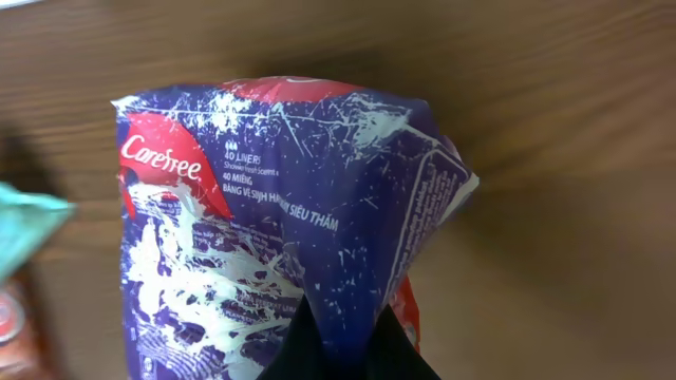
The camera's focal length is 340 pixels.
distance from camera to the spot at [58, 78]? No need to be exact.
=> 24cm
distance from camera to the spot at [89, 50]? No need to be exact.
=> 24cm
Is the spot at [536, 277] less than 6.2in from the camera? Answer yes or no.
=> no
